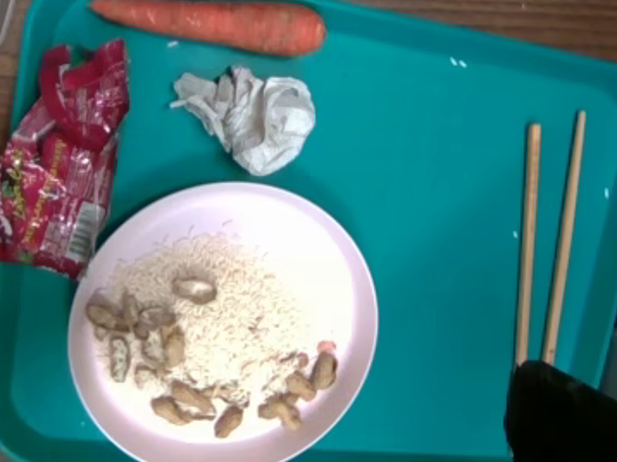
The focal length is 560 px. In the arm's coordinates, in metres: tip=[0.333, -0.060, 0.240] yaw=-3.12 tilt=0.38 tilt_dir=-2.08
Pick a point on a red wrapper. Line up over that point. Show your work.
Red wrapper: at (47, 206)
Going straight down, the gripper lands at: (158, 189)
Error right in the image ≈ -0.060 m
Error up in the image ≈ -0.005 m
Image right, in the arm's axes = (cos(yaw), sin(yaw)) = (cos(-3.12), sin(-3.12)) = (-1.000, -0.022)
Image up, in the arm's axes = (-sin(yaw), cos(yaw)) = (0.022, -1.000)
Move = error right * image right + error up * image up = -0.060 * (-1.000, -0.022) + (-0.005) * (0.022, -1.000) = (0.060, 0.006) m
New position = tip + move = (0.333, -0.060) + (0.060, 0.006) = (0.393, -0.054) m
Length of the move = sqrt(0.060^2 + 0.006^2) = 0.060 m
Lined up before the move (within 0.02 m)? 0.060 >= 0.02, so no
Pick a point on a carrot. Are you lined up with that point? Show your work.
Carrot: at (278, 28)
Going straight down, the gripper lands at: (158, 189)
Error right in the image ≈ 0.064 m
Error up in the image ≈ 0.092 m
Image right, in the arm's axes = (cos(yaw), sin(yaw)) = (cos(-3.12), sin(-3.12)) = (-1.000, -0.022)
Image up, in the arm's axes = (-sin(yaw), cos(yaw)) = (0.022, -1.000)
Move = error right * image right + error up * image up = 0.064 * (-1.000, -0.022) + 0.092 * (0.022, -1.000) = (-0.062, -0.093) m
New position = tip + move = (0.333, -0.060) + (-0.062, -0.093) = (0.271, -0.153) m
Length of the move = sqrt((-0.062)^2 + (-0.093)^2) = 0.112 m
Lined up (within 0.02 m)? 0.112 >= 0.02, so no
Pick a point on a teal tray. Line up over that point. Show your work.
Teal tray: at (407, 166)
Going straight down, the gripper lands at: (158, 189)
Error right in the image ≈ 0.159 m
Error up in the image ≈ 0.012 m
Image right, in the arm's axes = (cos(yaw), sin(yaw)) = (cos(-3.12), sin(-3.12)) = (-1.000, -0.022)
Image up, in the arm's axes = (-sin(yaw), cos(yaw)) = (0.022, -1.000)
Move = error right * image right + error up * image up = 0.159 * (-1.000, -0.022) + 0.012 * (0.022, -1.000) = (-0.159, -0.015) m
New position = tip + move = (0.333, -0.060) + (-0.159, -0.015) = (0.174, -0.075) m
Length of the move = sqrt((-0.159)^2 + (-0.015)^2) = 0.160 m
Lined up before the move (within 0.02 m)? 0.160 >= 0.02, so no
